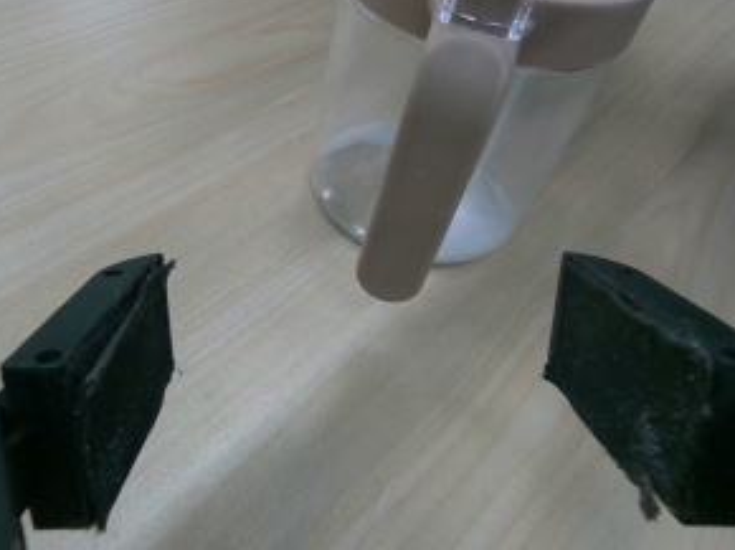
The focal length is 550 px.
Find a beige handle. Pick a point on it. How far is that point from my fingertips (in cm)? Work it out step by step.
Where the fingertips would meet: at (366, 282), depth: about 11.4 cm
Beige handle: at (467, 64), depth: about 10.5 cm
Forward = object depth - fingertip depth = 10.5 - 11.4 = -0.9 cm
Right of the fingertips: about 1.9 cm
Down from the fingertips: about -4.2 cm
Straight-line distance = sqrt(forward^2 + right^2 + down^2) = sqrt((-0.9)^2 + 1.9^2 + (-4.2)^2) = 4.7 cm
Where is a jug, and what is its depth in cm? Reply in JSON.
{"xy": [482, 26], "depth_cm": 10.6}
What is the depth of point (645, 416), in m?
0.075
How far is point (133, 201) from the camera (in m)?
0.187
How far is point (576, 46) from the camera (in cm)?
12.3
